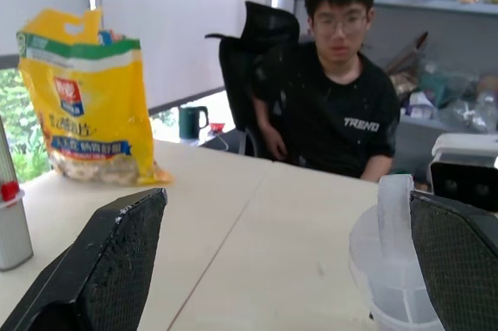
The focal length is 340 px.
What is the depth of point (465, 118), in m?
1.373
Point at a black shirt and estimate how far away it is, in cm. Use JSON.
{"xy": [341, 114], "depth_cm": 105.0}
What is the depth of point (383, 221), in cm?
12.1
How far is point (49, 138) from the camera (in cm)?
57.0
